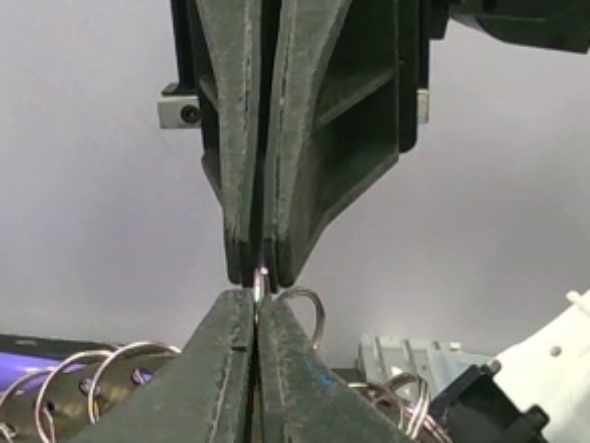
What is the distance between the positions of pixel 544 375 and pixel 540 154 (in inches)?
11.40

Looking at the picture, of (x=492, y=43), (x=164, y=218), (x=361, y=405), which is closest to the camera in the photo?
(x=361, y=405)

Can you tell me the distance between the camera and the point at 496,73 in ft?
2.140

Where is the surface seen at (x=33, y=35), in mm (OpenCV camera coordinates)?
(-208, -148, 616)

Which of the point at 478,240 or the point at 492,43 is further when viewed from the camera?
the point at 478,240

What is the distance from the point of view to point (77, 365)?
0.628 meters

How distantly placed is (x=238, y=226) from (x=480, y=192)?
56.2 cm

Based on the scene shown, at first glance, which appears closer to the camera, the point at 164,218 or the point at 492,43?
the point at 492,43

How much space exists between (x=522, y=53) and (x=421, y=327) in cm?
27.0

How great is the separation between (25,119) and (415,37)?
1.671 feet

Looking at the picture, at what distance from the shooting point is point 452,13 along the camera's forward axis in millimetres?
288

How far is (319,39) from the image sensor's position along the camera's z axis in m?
0.169

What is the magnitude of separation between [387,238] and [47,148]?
307 millimetres

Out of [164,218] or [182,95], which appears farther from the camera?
[164,218]

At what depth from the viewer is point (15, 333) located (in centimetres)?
73.5

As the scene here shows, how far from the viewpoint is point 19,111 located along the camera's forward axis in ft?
2.111

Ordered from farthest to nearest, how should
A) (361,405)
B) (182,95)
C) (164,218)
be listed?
(164,218), (182,95), (361,405)

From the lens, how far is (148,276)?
711mm

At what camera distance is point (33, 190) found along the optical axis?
2.212 feet

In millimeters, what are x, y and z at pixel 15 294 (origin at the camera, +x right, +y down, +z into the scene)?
(-259, 68, 719)

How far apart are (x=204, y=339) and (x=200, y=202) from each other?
22.41 inches

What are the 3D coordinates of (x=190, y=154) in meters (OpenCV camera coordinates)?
(-0.088, -0.057, 0.661)

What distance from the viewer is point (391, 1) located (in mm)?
190
